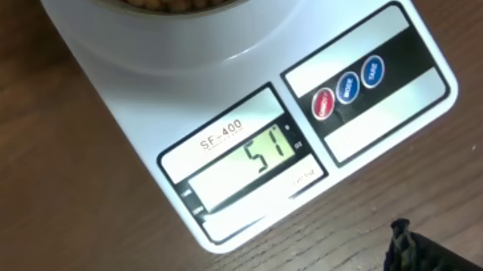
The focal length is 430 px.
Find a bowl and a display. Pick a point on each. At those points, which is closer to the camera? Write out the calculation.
Bowl: pixel (157, 43), depth: about 17.2 cm
Display: pixel (266, 150), depth: about 21.2 cm
Compare the depths: 17.2 < 21.2
Closer to the camera: bowl
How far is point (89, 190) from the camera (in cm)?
23.4
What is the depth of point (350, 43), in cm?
20.8
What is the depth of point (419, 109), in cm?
21.2
